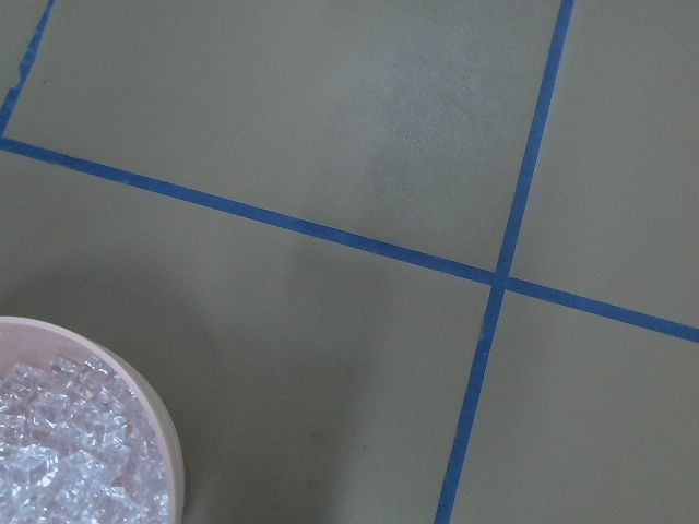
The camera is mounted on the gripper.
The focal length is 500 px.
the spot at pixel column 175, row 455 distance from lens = 28.7 cm
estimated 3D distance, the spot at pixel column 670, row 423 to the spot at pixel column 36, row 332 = 41.0 cm
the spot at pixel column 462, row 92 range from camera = 39.2 cm
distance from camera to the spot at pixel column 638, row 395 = 35.1 cm
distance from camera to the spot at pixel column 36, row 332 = 28.6 cm
